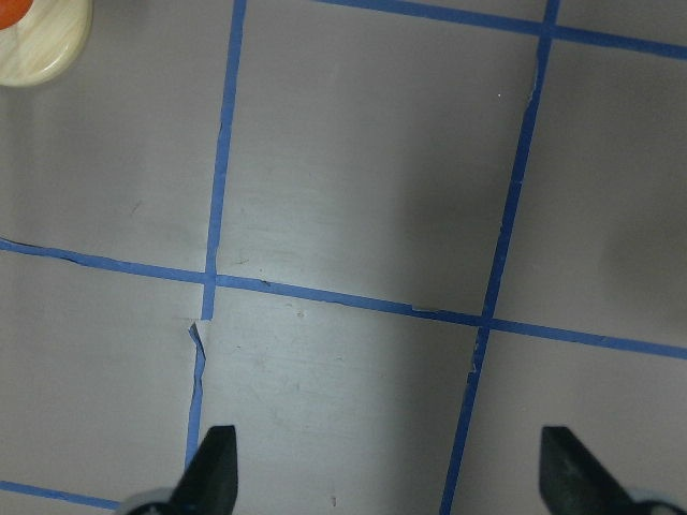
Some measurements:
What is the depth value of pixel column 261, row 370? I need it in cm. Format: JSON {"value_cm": 44.3}
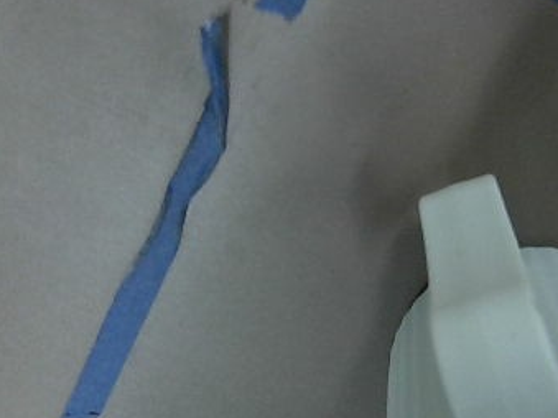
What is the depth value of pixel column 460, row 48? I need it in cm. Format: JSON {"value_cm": 17.7}
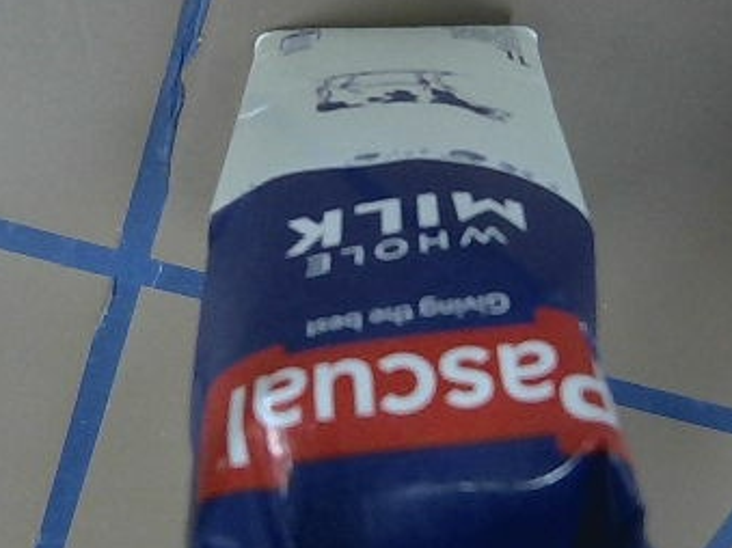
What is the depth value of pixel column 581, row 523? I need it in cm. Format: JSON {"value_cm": 12.5}
